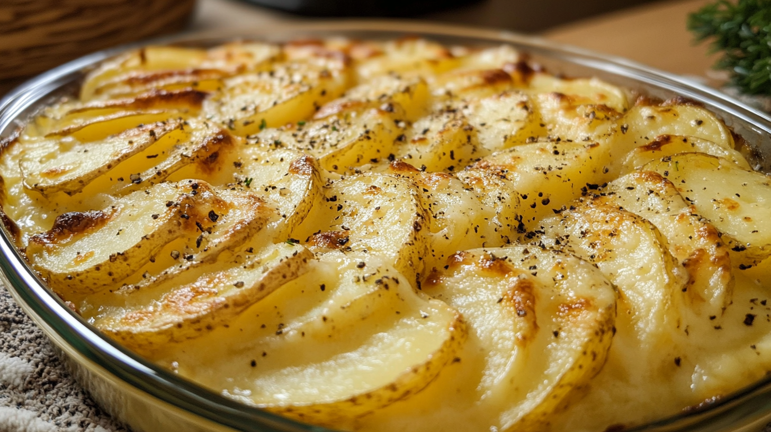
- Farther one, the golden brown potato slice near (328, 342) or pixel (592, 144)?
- pixel (592, 144)
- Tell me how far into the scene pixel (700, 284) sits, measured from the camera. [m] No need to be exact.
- 0.26 m
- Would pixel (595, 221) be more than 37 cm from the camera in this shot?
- no
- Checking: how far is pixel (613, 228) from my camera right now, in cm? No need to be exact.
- 27 cm
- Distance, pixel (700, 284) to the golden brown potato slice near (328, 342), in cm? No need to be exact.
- 9 cm
